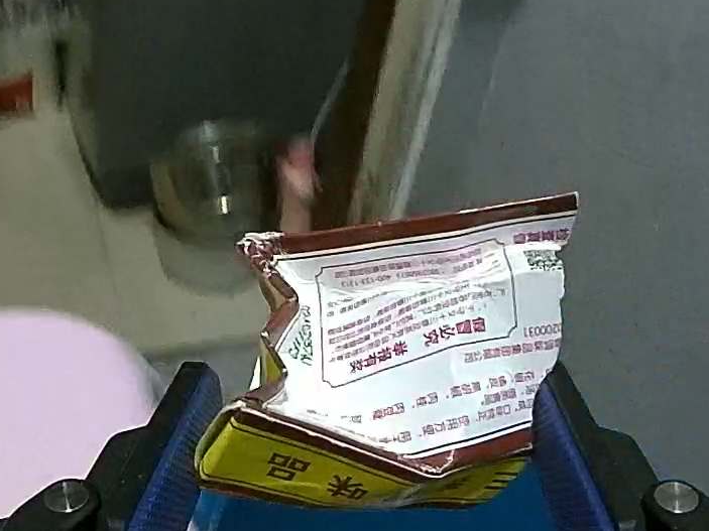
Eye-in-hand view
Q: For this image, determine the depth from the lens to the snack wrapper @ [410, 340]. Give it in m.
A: 0.107
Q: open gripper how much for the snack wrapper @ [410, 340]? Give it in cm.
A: 5.3
